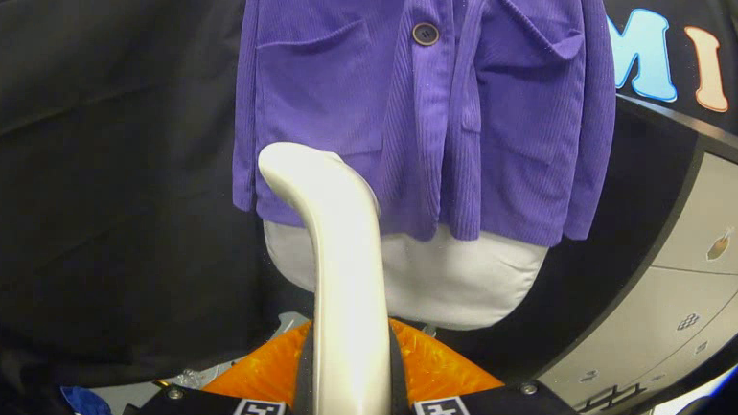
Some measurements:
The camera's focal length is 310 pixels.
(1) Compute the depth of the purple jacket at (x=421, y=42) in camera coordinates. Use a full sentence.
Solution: The depth of the purple jacket at (x=421, y=42) is 0.20 m.
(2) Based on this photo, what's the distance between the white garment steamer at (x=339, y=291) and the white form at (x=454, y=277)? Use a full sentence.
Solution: distance from the white garment steamer at (x=339, y=291) to the white form at (x=454, y=277) is roughly 0.18 m
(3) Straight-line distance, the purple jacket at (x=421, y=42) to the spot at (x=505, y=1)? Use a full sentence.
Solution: The 3D distance between the purple jacket at (x=421, y=42) and the spot at (x=505, y=1) comes to 0.08 m.
